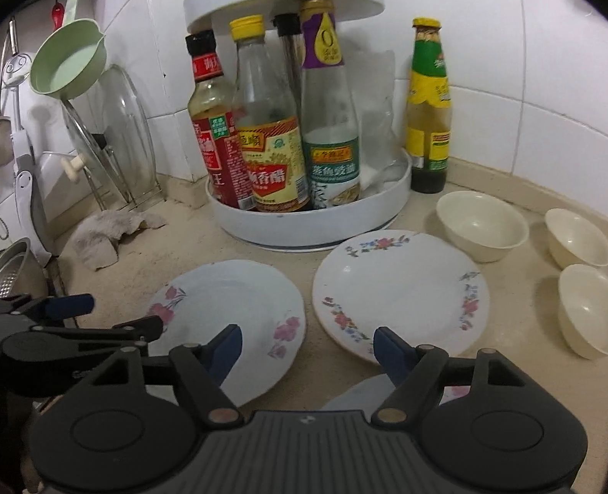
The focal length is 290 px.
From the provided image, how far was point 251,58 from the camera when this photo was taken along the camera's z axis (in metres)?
0.224

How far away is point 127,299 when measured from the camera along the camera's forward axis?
0.312m

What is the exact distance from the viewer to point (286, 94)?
247 mm

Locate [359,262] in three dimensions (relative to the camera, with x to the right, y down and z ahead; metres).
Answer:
(0.058, 0.016, 0.298)

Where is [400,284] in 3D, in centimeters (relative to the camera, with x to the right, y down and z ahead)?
(9.5, 3.7, 27.1)

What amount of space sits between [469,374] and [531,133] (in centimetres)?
42.6

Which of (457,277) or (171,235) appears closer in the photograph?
(457,277)

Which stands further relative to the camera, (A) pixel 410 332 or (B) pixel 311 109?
(B) pixel 311 109

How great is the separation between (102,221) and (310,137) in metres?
0.361

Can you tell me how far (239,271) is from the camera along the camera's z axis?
0.305 m

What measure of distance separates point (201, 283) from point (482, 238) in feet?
1.113

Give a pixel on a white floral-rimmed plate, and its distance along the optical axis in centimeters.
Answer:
(400, 290), 26.6 centimeters

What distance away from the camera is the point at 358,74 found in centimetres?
29.4

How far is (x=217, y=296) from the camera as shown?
29.1 centimetres

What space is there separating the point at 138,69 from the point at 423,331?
55.8 centimetres

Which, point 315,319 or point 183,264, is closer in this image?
point 315,319

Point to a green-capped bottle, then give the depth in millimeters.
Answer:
(427, 109), 331 millimeters

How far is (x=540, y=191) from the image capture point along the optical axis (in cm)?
32.5

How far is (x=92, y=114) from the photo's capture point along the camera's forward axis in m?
0.405
